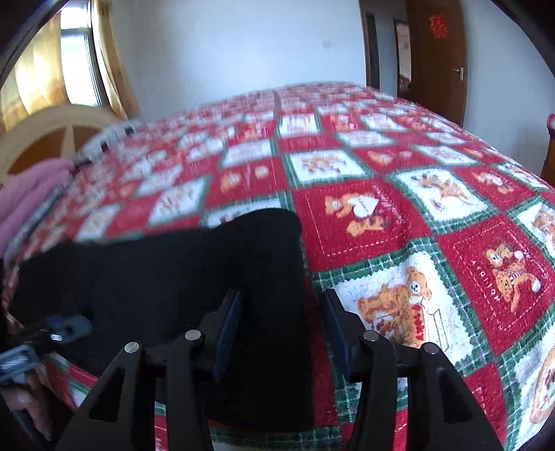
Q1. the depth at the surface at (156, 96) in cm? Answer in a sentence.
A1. That's 165.8 cm.

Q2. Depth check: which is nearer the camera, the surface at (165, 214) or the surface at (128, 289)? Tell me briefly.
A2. The surface at (128, 289), it seems.

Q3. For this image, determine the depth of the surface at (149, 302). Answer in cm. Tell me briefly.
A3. Approximately 12.5 cm.

